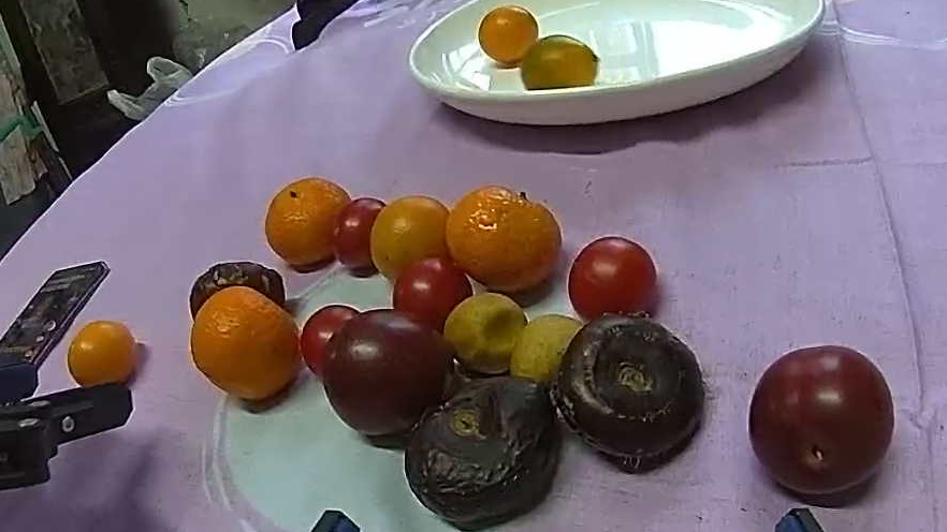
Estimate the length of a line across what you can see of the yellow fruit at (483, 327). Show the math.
Real size ≈ 2.6 cm
Edge pixels: (467, 367), (498, 293)
Size in pixels = √((498 - 467)² + (367 - 293)²) = 80 px
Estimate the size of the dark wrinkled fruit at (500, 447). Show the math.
Real size ≈ 4.5 cm
Edge pixels: (407, 479), (559, 428)
Size in pixels = √((559 - 407)² + (479 - 428)²) = 160 px
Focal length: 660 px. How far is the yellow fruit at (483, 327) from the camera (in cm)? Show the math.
Depth = focal length × real size / size in pixels = 660 × 2.6 / 80 = 21.4 cm
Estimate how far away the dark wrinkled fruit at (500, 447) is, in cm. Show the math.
Depth = focal length × real size / size in pixels = 660 × 4.5 / 160 = 18.6 cm
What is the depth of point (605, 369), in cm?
18.1
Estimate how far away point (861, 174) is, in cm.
25.8
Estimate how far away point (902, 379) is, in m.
0.185
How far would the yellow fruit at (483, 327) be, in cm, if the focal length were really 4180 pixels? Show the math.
Depth = focal length × real size / size in pixels = 4180 × 2.6 / 80 = 135.8 cm
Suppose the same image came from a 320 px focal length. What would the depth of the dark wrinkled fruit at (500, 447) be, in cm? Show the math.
Depth = focal length × real size / size in pixels = 320 × 4.5 / 160 = 9.0 cm
